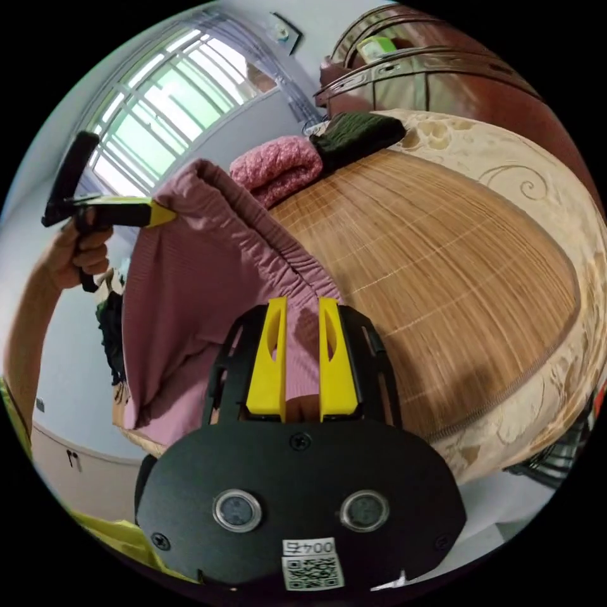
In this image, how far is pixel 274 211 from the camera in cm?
90.2

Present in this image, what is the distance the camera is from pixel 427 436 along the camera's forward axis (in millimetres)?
194

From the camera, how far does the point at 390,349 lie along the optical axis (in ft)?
0.98
